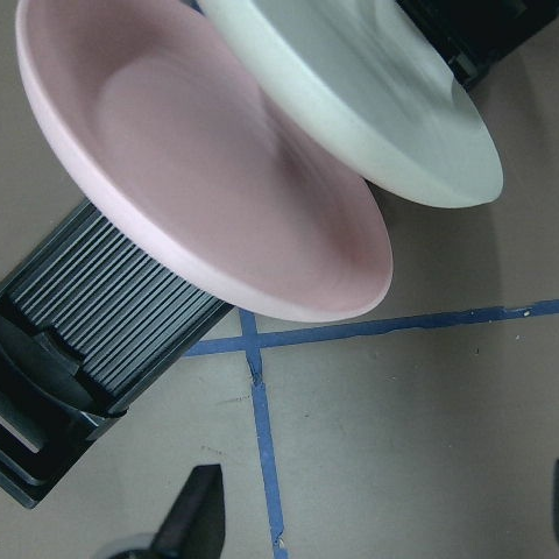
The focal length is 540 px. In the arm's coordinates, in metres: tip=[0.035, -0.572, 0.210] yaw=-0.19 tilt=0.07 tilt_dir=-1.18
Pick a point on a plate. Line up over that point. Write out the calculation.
Plate: at (158, 122)
Going straight down, the gripper lands at: (348, 314)
Error right in the image: about -0.089 m
Error up in the image: about 0.114 m
Image right, in the arm's axes = (cos(yaw), sin(yaw)) = (cos(-0.19), sin(-0.19)) = (0.982, -0.189)
Image up, in the arm's axes = (-sin(yaw), cos(yaw)) = (0.189, 0.982)
Move = error right * image right + error up * image up = -0.089 * (0.982, -0.189) + 0.114 * (0.189, 0.982) = (-0.066, 0.129) m
New position = tip + move = (0.035, -0.572) + (-0.066, 0.129) = (-0.031, -0.443) m
Length of the move = sqrt((-0.066)^2 + 0.129^2) = 0.145 m
Lined up before moving (within 0.02 m)? 0.145 >= 0.02, so no
